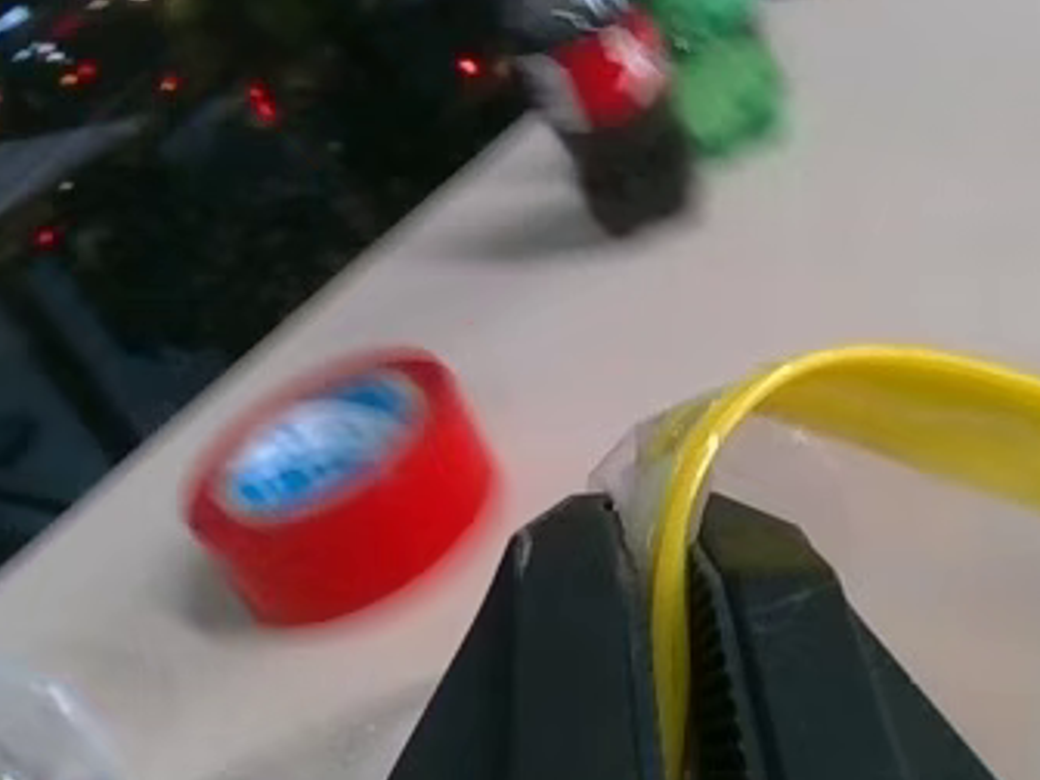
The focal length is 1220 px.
The width of the red tape roll @ 348,484 is 98 mm.
From where the picture was taken, the red tape roll @ 348,484 is about 404 mm away.
